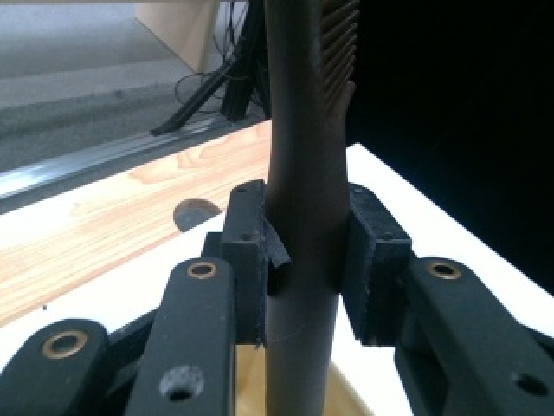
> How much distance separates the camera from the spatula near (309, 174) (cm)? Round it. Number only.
8
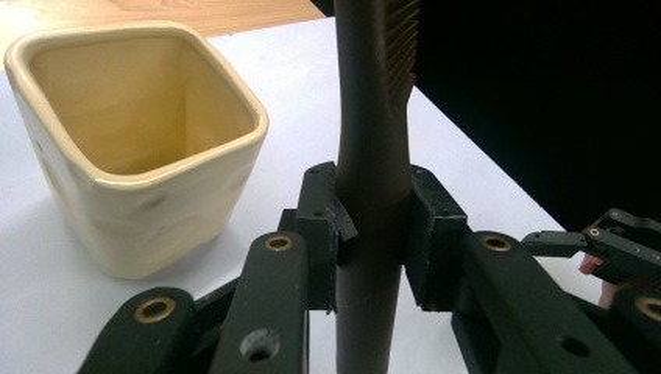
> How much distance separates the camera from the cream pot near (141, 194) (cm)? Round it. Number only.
12
